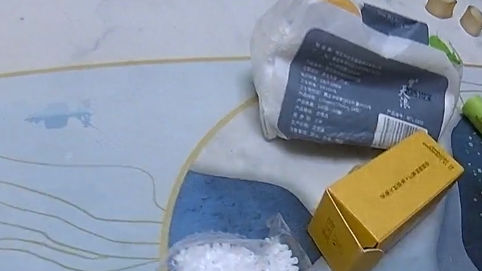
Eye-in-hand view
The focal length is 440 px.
Q1. To pick up the yellow box, how wide is it across?
A1. Roughly 3.3 cm.

Q2. depth of the yellow box
A2. Roughly 16.5 cm.

